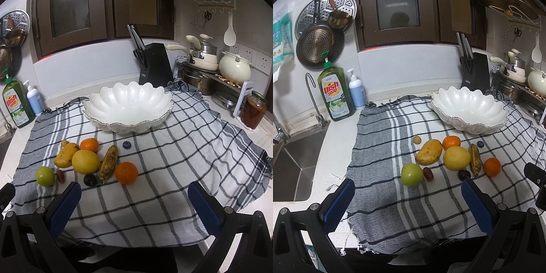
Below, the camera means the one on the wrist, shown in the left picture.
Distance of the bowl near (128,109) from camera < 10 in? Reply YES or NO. NO.
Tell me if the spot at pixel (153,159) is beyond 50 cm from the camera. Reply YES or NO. NO.
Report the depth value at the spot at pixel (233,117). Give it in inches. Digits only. 17.5
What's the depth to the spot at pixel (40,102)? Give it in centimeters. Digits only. 46.9
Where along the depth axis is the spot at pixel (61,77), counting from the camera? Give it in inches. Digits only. 19.5
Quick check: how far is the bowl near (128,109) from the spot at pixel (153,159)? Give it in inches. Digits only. 9.0
